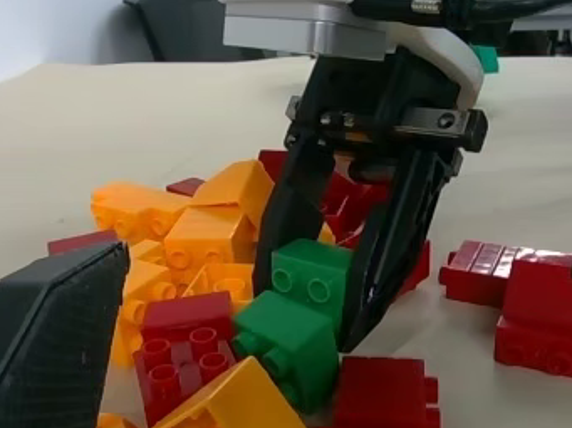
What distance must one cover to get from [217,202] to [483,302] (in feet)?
0.405

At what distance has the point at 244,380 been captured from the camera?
178 millimetres

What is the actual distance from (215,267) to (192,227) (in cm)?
3.0

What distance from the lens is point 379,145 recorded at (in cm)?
24.5

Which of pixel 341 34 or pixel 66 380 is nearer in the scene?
pixel 66 380

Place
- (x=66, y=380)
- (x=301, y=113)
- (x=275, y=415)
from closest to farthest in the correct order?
(x=66, y=380)
(x=275, y=415)
(x=301, y=113)

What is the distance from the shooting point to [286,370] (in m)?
0.211

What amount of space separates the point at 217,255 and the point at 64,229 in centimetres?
17.1

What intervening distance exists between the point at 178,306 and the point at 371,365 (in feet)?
0.229

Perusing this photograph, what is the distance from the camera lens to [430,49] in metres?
0.217

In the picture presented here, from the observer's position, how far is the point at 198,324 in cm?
22.2

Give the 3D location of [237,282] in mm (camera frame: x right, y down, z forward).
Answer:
(-19, 27, 257)

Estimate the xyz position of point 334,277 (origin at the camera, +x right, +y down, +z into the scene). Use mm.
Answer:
(16, 22, 225)

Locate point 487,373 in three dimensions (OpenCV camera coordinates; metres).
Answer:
(0.076, 0.060, 0.248)

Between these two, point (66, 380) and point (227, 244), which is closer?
point (66, 380)

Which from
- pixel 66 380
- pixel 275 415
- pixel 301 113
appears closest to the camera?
pixel 66 380

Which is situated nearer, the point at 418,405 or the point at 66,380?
the point at 66,380

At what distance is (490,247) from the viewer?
0.290 metres

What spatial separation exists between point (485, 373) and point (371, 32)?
0.134m

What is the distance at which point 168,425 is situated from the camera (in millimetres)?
174

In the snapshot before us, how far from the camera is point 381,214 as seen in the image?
0.230m

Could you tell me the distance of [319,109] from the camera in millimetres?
251
